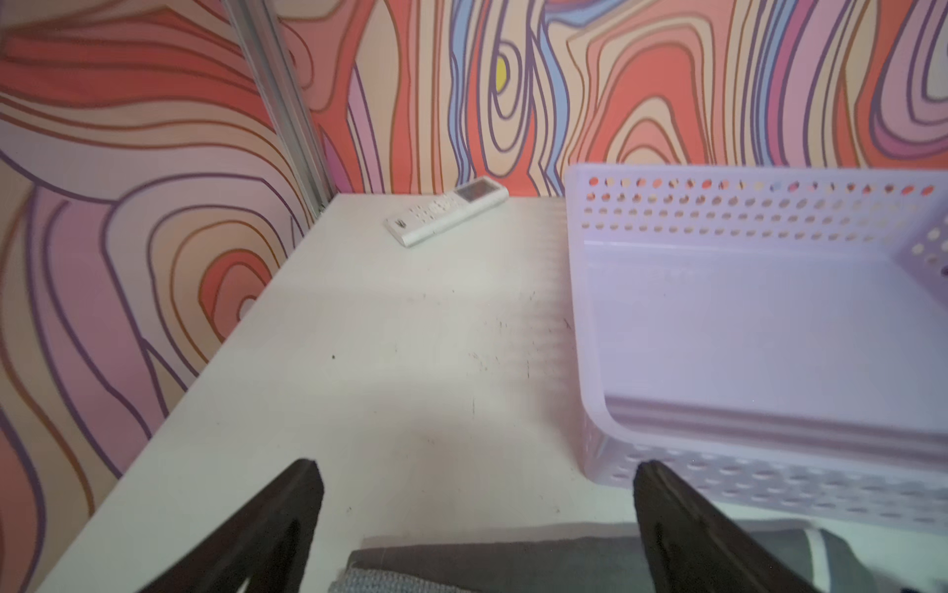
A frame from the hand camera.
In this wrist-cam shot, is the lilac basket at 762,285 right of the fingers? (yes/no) Yes
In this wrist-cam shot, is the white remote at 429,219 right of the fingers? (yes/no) No
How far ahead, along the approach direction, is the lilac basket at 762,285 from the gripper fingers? Approximately 8.4 inches
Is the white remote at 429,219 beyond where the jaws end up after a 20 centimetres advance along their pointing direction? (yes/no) Yes
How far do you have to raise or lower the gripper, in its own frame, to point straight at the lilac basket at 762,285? 1.8 inches down
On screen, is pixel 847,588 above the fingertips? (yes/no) No
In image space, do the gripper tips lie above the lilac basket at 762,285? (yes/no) No
